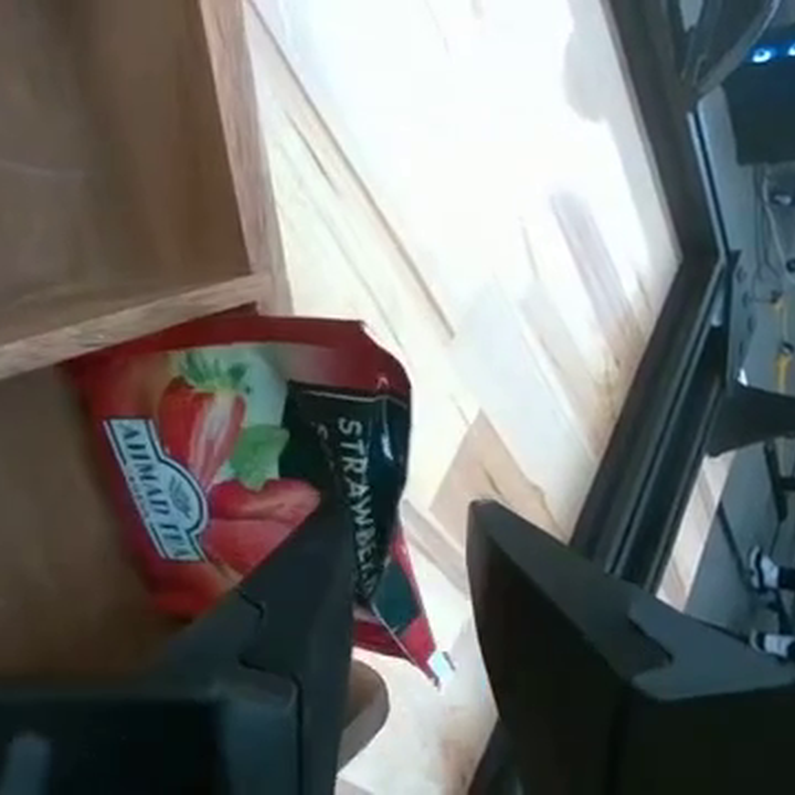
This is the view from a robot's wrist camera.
Is the target, the red strawberry sachet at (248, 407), left or right of where the fingers are?
Answer:
Left.
